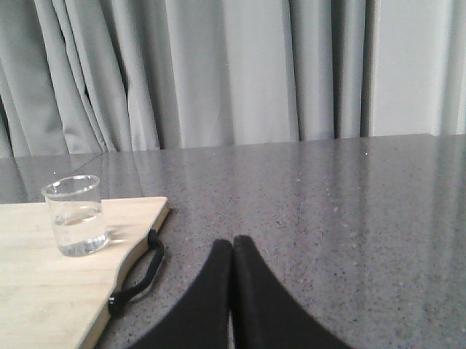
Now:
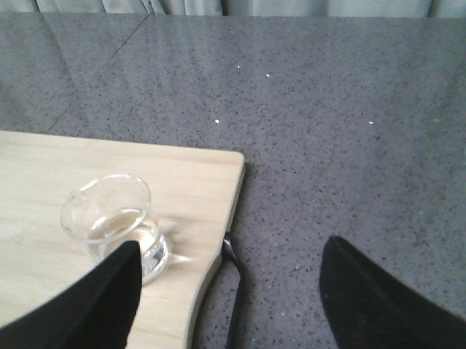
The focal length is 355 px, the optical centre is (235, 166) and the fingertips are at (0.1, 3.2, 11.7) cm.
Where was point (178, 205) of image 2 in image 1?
[117, 221]
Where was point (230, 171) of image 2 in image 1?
[156, 204]
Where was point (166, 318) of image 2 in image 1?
[104, 264]
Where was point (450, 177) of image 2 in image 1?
[303, 200]
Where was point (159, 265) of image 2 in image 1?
[102, 245]
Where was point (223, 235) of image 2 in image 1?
[149, 229]
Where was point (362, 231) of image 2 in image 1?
[246, 227]
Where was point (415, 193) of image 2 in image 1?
[281, 208]
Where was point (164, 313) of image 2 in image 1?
[103, 262]
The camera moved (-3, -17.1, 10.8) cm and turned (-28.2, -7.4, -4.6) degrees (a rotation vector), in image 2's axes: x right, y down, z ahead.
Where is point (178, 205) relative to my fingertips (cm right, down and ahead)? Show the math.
In image 1: (117, 221)
Lens distortion: small
Without the rotation = (117, 221) rotated by (28.2, 7.4, 4.6) degrees = (165, 34)
Disparity in y = 34 - 205 = -171 px
Pixels from centre = 34 - 166 = -132 px
Depth = (focal length × move down - pixels from centre × move ahead) / disparity = (355 × (-17.1) - (-132) × 10.8) / (-171) = (-6070.5 - (-1425.6)) / (-171) = -4644.9 / (-171) = 27.2 cm
Right of the camera = (x - centre x) × depth / focal length = (178 - 235) × 27.2 / 355 = -4.4 cm
Down from the camera = (y - centre y) × depth / focal length = (205 - 166) × 27.2 / 355 = 3.0 cm
From the fingertips = (right, down, depth) - fingertips = (-4.4, 3.0, 27.2) - (0.1, 3.2, 11.7) = (-4.5, -0.2, 15.5) cm
Would closing now pinch that exact spot? no
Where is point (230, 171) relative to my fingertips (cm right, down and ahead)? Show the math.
In image 1: (156, 204)
Lens distortion: small
Without the rotation = (156, 204) rotated by (28.2, 7.4, 4.6) degrees = (204, 18)
Disparity in y = 18 - 171 = -153 px
Pixels from centre = 18 - 166 = -148 px
Depth = (focal length × move down - pixels from centre × move ahead) / disparity = (355 × (-17.1) - (-148) × 10.8) / (-153) = (-6070.5 - (-1598.4)) / (-153) = -4472.1 / (-153) = 29.2 cm
Right of the camera = (x - centre x) × depth / focal length = (230 - 235) × 29.2 / 355 = -0.4 cm
Down from the camera = (y - centre y) × depth / focal length = (171 - 166) × 29.2 / 355 = 0.4 cm
From the fingertips = (right, down, depth) - fingertips = (-0.4, 0.4, 29.2) - (0.1, 3.2, 11.7) = (-0.5, -2.8, 17.5) cm
Would closing now pinch that exact spot? no
